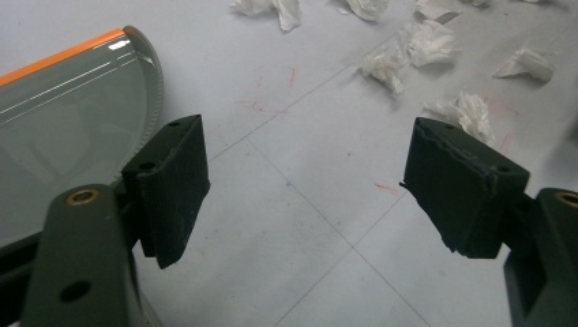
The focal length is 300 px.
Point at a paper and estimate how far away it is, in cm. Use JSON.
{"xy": [528, 63], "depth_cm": 21.7}
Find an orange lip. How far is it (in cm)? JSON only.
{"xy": [29, 70], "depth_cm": 20.1}
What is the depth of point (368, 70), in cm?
21.3
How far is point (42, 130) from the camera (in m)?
0.184
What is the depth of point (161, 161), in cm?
7.7
